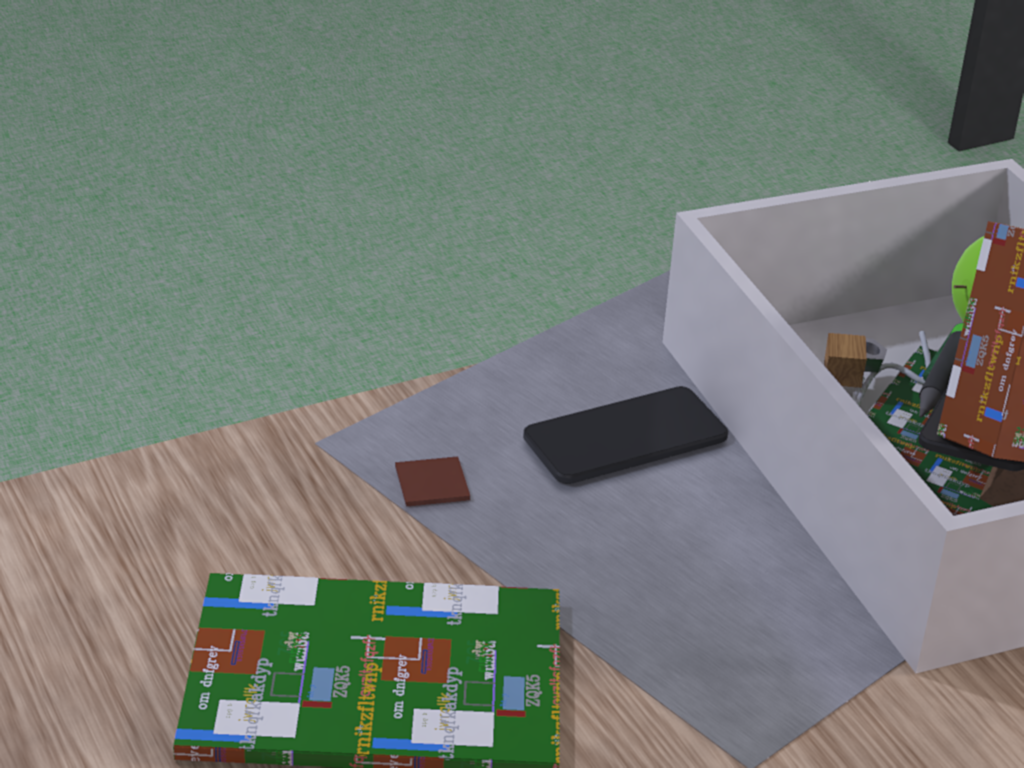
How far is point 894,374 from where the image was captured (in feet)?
5.261

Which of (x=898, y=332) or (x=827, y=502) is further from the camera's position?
(x=898, y=332)

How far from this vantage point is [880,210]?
162.0 centimetres

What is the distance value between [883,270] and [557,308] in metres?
1.561

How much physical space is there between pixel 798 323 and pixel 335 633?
528 millimetres

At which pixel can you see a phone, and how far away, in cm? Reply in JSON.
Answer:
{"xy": [624, 434], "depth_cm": 151.4}

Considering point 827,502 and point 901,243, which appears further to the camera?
point 901,243

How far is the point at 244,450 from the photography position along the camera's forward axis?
149.3cm

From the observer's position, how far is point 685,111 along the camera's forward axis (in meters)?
3.761

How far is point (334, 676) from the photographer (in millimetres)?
1286

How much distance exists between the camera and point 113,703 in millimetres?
1276

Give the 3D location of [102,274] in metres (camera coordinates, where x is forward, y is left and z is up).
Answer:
(3.221, 0.646, 0.173)

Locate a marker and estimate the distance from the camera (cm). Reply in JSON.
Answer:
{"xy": [940, 373], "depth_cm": 149.9}

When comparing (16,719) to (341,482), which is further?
(341,482)

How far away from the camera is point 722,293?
1.508m

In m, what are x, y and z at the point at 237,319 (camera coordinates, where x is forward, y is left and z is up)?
(3.135, 0.422, 0.099)

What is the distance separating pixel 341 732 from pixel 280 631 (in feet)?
0.327

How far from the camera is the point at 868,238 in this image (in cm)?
163.2

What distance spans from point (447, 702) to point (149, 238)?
2160mm
